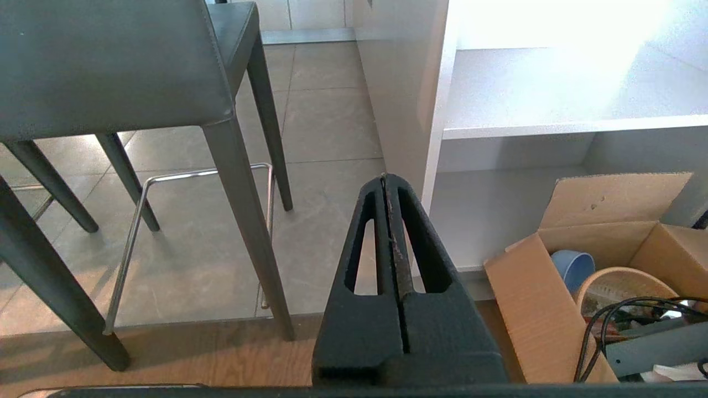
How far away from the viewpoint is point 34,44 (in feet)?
1.11

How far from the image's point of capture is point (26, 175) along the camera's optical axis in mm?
1281

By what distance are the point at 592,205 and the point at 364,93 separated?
1297 millimetres

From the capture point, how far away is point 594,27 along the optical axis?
0.73m

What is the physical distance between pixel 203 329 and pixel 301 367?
0.25 metres

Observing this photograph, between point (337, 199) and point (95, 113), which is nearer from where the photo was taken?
point (95, 113)

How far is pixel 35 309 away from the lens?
2.803 feet

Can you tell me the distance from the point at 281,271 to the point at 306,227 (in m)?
0.17

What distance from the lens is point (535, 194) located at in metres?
0.94

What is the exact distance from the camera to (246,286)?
90.0 cm

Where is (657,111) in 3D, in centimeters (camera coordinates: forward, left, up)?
(55.5, -47.1, 13.9)

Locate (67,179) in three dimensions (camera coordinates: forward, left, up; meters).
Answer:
(1.258, 1.064, 0.072)

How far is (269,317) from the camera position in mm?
837

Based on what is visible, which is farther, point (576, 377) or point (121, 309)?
point (121, 309)

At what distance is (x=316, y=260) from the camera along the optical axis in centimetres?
96.4

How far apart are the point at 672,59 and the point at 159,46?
904 mm

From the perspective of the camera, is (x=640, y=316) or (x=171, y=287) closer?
(x=640, y=316)
